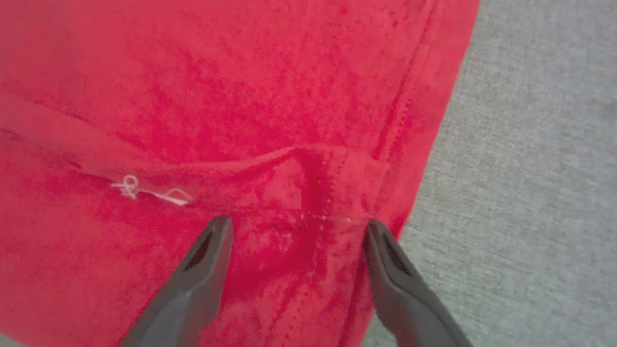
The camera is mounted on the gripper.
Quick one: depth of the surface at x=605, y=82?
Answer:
13.8 centimeters or so.
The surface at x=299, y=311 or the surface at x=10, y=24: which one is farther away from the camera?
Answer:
I'd go with the surface at x=10, y=24.
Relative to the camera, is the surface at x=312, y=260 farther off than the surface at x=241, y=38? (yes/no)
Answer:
no
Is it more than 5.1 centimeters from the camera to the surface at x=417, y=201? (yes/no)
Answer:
yes
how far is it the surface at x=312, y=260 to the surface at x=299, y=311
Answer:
Approximately 1.6 centimeters.
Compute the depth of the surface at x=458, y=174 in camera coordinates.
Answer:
Approximately 12.1 centimeters.
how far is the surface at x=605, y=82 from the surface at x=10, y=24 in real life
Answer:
Somewhere around 26.0 centimeters.
